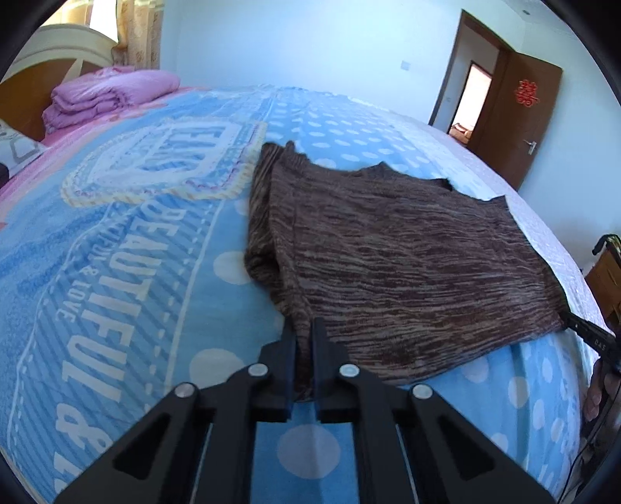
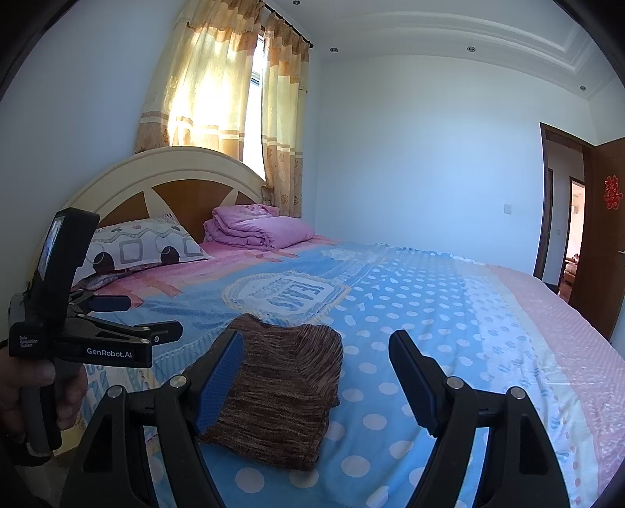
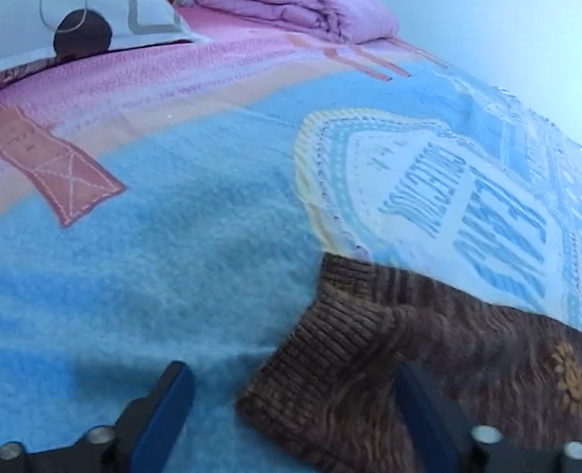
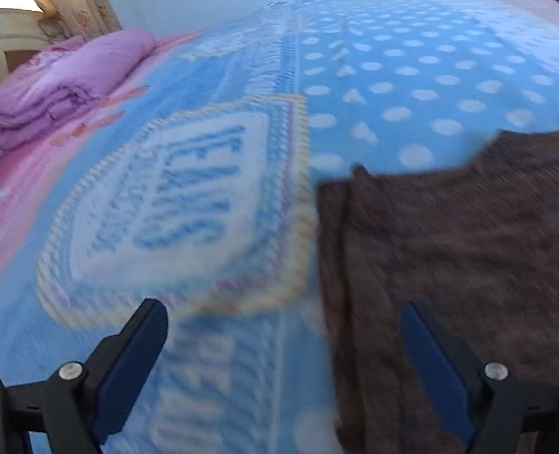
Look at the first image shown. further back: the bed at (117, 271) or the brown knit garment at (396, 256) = brown knit garment
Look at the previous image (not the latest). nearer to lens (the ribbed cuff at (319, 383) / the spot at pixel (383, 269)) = ribbed cuff at (319, 383)
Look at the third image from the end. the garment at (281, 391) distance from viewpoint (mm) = 250
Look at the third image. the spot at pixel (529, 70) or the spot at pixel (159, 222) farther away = spot at pixel (529, 70)
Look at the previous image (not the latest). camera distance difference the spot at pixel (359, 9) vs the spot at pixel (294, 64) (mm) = 234
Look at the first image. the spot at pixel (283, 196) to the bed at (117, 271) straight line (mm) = 145
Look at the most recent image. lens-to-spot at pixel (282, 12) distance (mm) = 829
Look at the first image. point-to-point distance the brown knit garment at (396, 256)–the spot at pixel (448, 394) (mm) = 112
